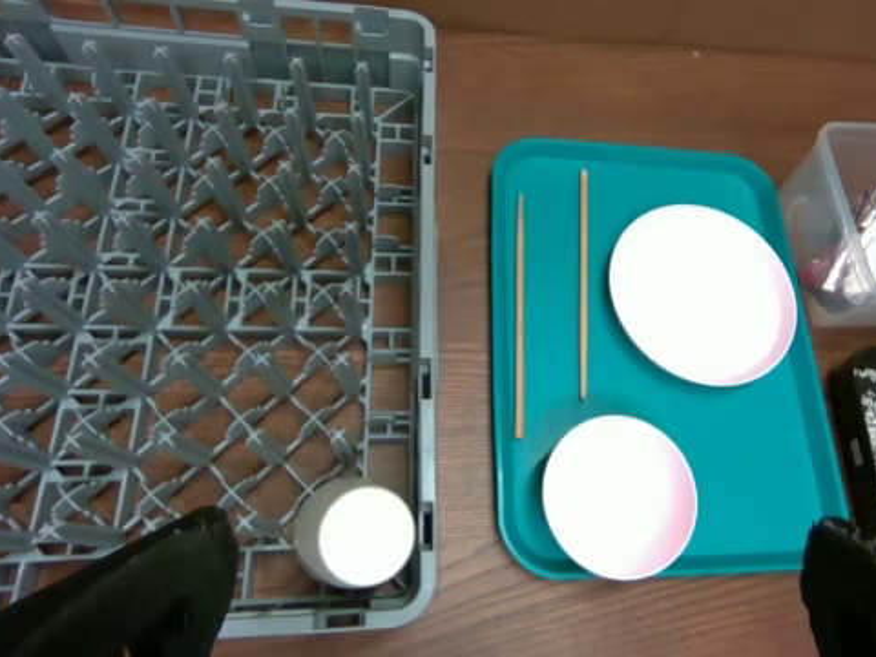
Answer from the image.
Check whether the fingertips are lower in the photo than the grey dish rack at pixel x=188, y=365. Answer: yes
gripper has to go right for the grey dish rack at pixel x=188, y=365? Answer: no
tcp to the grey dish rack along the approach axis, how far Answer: around 303 millimeters
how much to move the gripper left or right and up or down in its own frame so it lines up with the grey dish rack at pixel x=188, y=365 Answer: left by 243 millimeters, down by 140 millimeters
